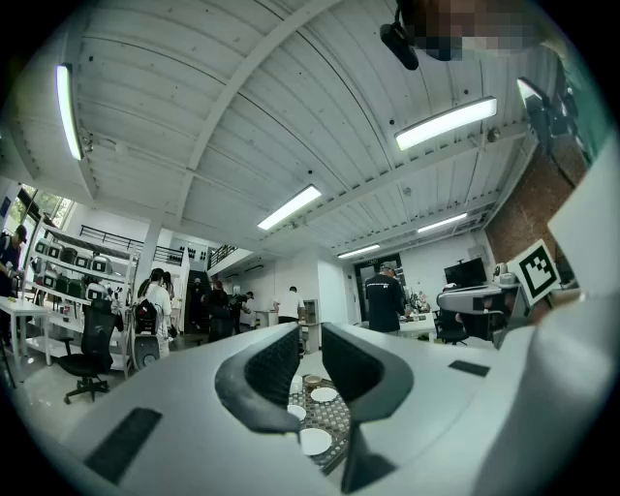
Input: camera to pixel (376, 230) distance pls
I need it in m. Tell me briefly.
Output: Relative to the camera, pixel (376, 230) sits at a depth of 3.64 m.
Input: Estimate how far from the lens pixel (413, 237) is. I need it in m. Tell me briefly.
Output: Pixel (413, 237) lies at roughly 3.76 m from the camera.
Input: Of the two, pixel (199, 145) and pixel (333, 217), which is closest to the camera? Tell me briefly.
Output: Comparing pixel (199, 145) with pixel (333, 217), the nearer to the camera is pixel (199, 145).
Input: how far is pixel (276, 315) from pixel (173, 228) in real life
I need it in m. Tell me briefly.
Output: The estimated distance from pixel (276, 315) to pixel (173, 228) is 3.50 m.
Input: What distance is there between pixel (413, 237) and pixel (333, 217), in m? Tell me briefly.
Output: The distance separating pixel (413, 237) and pixel (333, 217) is roughly 2.69 m.
